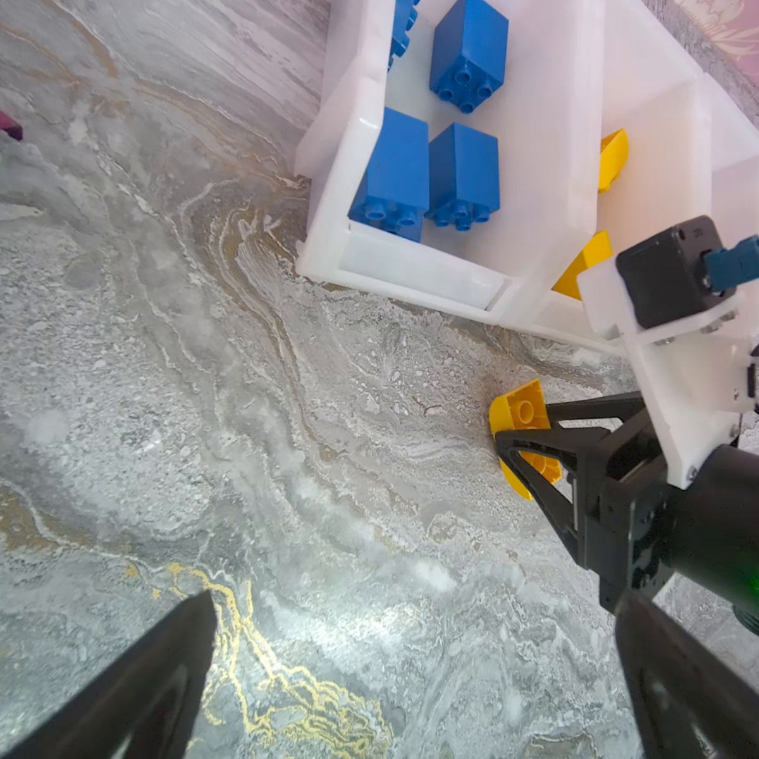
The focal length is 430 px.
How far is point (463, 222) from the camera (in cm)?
24.8
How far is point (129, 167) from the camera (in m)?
0.17
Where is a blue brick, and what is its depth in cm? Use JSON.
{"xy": [392, 193], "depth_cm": 18.4}
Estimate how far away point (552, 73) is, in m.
0.22
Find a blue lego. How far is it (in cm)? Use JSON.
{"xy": [472, 30], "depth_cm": 23.3}
